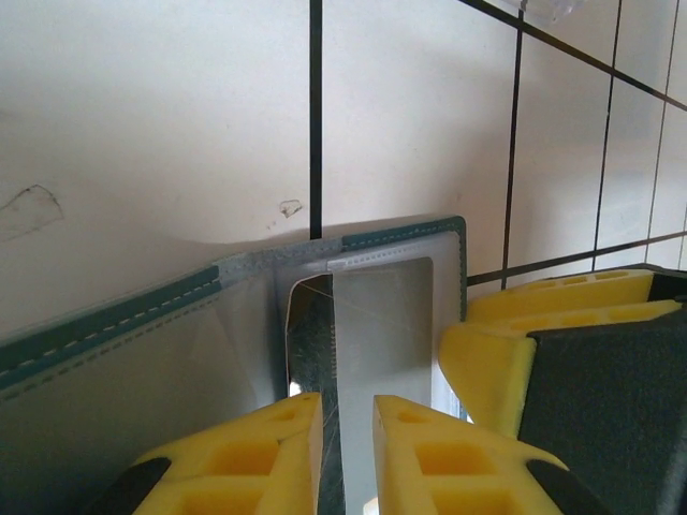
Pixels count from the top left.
Query: Depth of the pale grey credit card located at (381,322) from the viewer? Report lengths in inches. Just the number.
Result: 5.2
Query: Is it more than 14 inches from the camera to the spot at (607,68)?
Result: No
Query: Between the spot at (301,196) and the spot at (67,99), which is further from where the shot was taken?
Result: spot at (301,196)
Query: Give the depth of the spot at (29,54) relative to the camera. Report lengths in inches. Just the number.
Result: 2.8
Query: How far into the scene is the spot at (495,252), counting from the camera? Report lengths in inches. Just the number.
Result: 6.9
